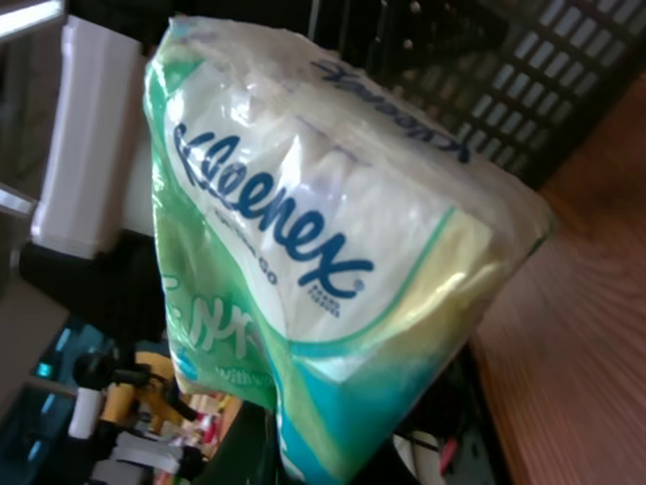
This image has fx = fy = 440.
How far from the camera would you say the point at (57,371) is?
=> 165.9 in
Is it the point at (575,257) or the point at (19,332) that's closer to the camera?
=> the point at (575,257)
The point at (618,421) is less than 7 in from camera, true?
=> no
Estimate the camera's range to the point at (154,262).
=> 15.2 in
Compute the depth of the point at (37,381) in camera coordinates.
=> 161.8 in
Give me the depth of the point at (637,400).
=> 13.9 in
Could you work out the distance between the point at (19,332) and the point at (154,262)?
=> 189.9 in
